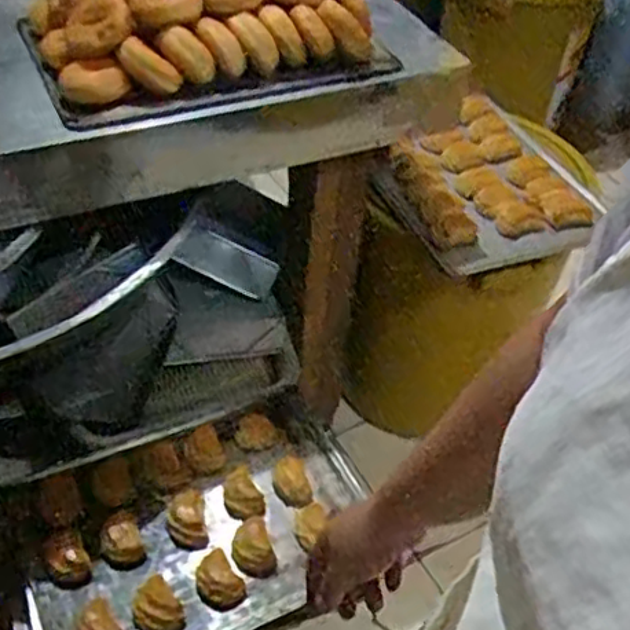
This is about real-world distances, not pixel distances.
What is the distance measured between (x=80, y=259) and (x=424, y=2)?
1.334 m

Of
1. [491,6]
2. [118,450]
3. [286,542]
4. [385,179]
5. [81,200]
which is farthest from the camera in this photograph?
[491,6]

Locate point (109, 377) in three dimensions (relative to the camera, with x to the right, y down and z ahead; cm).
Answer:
(-31.8, 9.7, 122.7)

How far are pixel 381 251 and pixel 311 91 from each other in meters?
0.313

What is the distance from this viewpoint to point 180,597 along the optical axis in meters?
1.024

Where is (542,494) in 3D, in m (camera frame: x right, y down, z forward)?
(0.070, 0.055, 0.249)

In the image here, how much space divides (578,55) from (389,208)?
3.930ft

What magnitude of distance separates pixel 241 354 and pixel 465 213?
0.443 metres

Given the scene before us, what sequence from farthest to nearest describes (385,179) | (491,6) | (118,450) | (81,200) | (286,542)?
(491,6)
(385,179)
(118,450)
(286,542)
(81,200)

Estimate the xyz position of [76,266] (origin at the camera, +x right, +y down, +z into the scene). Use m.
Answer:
(-0.320, -0.066, 1.056)

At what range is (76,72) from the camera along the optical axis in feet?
3.092

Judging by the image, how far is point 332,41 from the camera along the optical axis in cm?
105.5

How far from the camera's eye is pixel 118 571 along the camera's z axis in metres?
1.024

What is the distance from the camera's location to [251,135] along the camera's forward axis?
3.337 feet

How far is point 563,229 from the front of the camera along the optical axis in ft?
4.122

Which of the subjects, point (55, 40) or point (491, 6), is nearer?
point (55, 40)

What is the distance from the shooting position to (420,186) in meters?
1.271

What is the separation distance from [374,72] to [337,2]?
10.3 cm

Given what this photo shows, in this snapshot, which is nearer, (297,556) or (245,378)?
(297,556)

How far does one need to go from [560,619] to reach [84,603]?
88.9cm

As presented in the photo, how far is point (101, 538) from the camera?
1.025 metres

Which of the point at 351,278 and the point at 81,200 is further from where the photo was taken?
the point at 351,278

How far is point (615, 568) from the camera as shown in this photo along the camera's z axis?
221 millimetres
